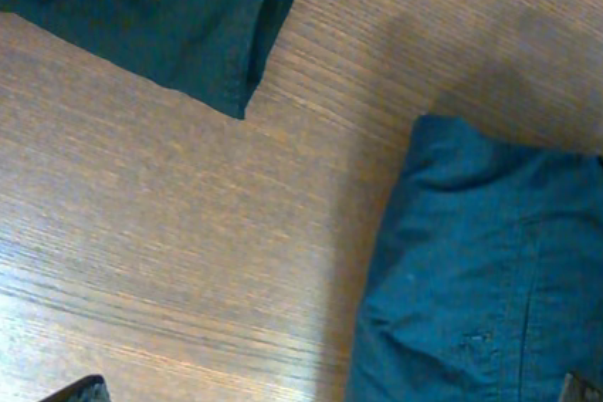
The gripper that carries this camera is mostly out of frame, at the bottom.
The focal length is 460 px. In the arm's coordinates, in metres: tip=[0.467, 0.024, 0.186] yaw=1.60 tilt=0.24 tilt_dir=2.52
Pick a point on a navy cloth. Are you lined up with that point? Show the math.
Navy cloth: pixel (538, 240)
Where the gripper would land: (291, 207)
Offset right in the picture ≈ 0.135 m
Offset up in the picture ≈ -0.012 m
Picture right, in the arm's axes = (cos(yaw), sin(yaw)) = (cos(1.60), sin(1.60)) = (-0.029, 1.000)
Picture up, in the arm's axes = (-sin(yaw), cos(yaw)) = (-1.000, -0.029)
Move = offset right · picture right + offset up · picture up = 0.135 · (-0.029, 1.000) + (-0.012) · (-1.000, -0.029) = (0.008, 0.135) m
New position = tip + move = (0.467, 0.024) + (0.008, 0.135) = (0.475, 0.159) m
Distance to move = √(0.008² + 0.135²) = 0.135 m
Lined up (within 0.02 m)? 0.135 ≥ 0.02, so no
